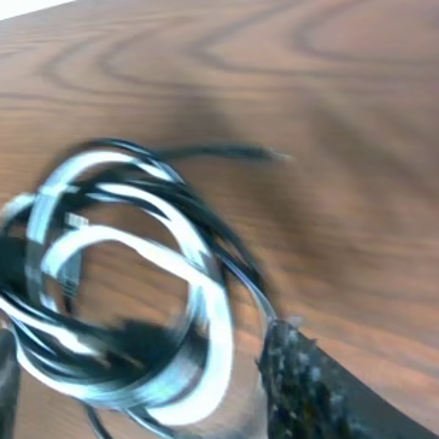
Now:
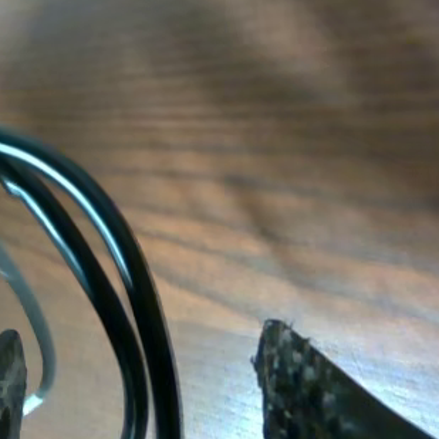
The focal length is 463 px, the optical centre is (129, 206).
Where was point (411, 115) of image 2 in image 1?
[390, 247]
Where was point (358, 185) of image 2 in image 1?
[359, 280]
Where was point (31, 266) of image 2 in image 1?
[123, 304]
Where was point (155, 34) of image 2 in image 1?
[241, 171]
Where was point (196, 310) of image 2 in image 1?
[249, 344]
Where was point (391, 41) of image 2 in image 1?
[383, 206]
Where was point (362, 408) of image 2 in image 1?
on the gripper
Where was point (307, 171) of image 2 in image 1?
[330, 268]
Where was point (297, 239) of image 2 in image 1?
[320, 306]
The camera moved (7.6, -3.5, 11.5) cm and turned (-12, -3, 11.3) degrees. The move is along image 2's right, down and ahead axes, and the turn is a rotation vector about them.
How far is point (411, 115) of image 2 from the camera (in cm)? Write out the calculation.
In image 1: (390, 247)
Lens distortion: small
Corrected for the turn = (390, 247) rotated by (12, 3, -11.3) degrees = (421, 93)
Parallax in y = 93 - 115 = -22 px
Pixels from centre = 93 - 206 = -113 px
Depth = (focal length * move down - pixels from centre * move ahead) / parallax = (463 * (-3.5) - (-113) * 11.5) / (-22) = (-1620.5 - (-1299.5)) / (-22) = -321 / (-22) = 14.6 cm
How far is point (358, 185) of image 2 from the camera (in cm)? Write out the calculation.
In image 1: (359, 280)
Lens distortion: small
Corrected for the turn = (359, 280) rotated by (12, 3, -11.3) degrees = (390, 134)
Parallax in y = 134 - 185 = -51 px
Pixels from centre = 134 - 206 = -72 px
Depth = (focal length * move down - pixels from centre * move ahead) / parallax = (463 * (-3.5) - (-72) * 11.5) / (-51) = (-1620.5 - (-828)) / (-51) = -792.5 / (-51) = 15.5 cm
